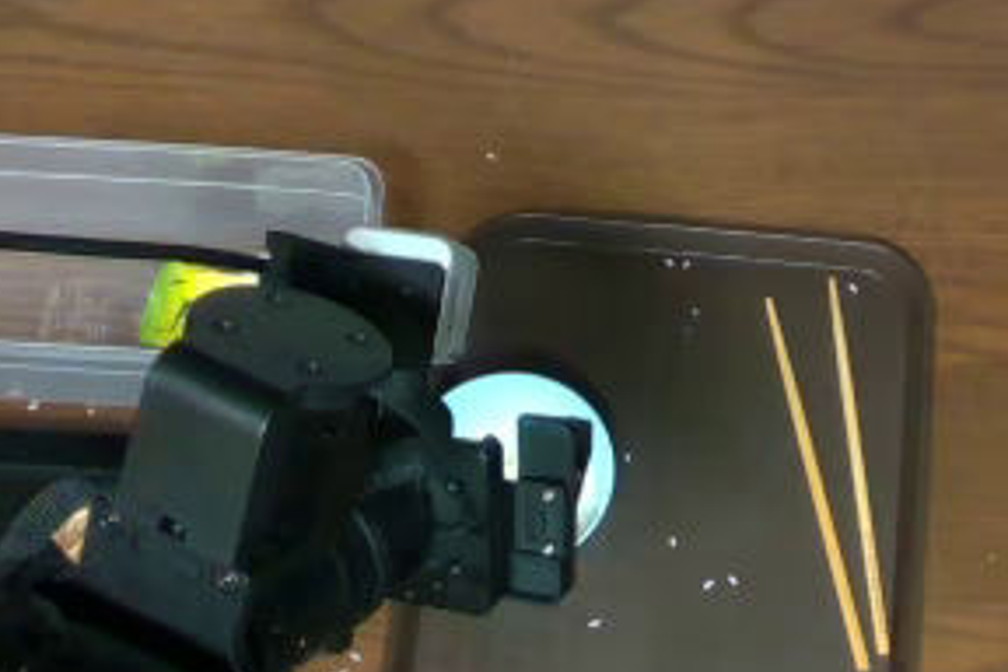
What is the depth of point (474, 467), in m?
0.532
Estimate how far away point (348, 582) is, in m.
0.500
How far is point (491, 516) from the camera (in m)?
0.537
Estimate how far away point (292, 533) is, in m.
0.445
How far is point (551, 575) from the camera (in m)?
0.562
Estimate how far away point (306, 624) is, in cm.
48.0
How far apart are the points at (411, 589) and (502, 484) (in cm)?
5.5
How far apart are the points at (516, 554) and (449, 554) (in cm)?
2.6
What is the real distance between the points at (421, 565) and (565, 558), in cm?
5.0
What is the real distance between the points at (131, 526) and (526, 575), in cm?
16.9
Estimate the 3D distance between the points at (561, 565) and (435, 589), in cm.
4.5
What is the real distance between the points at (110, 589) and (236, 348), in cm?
7.7
